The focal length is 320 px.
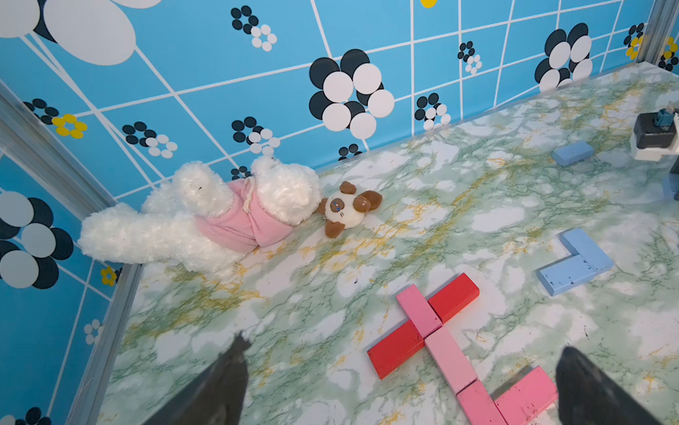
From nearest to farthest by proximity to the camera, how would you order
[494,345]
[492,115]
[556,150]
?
1. [494,345]
2. [556,150]
3. [492,115]

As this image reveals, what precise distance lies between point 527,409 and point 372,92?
0.520 m

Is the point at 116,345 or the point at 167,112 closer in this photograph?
the point at 116,345

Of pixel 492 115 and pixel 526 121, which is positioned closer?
pixel 526 121

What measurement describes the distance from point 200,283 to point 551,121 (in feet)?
2.232

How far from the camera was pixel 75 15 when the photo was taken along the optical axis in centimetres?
45.9

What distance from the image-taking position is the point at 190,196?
407 millimetres

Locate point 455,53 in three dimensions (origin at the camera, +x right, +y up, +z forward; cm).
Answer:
(23.4, 30.0, 58.7)

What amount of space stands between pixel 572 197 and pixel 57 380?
29.78 inches

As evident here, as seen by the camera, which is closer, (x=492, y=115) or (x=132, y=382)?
(x=132, y=382)

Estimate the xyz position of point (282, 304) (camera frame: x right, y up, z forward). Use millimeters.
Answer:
(-72, -116, 471)

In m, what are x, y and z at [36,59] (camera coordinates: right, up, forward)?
(-0.393, 0.193, 0.486)

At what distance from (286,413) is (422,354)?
0.160 metres

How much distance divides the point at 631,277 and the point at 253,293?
50.3 centimetres

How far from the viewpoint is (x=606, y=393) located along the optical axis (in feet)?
0.224

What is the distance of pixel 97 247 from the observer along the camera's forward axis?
47.9cm

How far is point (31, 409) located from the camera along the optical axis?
0.474 m

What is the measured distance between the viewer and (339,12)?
1.669ft

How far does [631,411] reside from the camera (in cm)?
6.3

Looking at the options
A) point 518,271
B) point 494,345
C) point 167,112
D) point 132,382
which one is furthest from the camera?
point 167,112

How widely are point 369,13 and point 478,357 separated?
511 millimetres

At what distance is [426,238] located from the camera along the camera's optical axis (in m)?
0.474

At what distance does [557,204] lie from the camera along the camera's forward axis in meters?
0.443
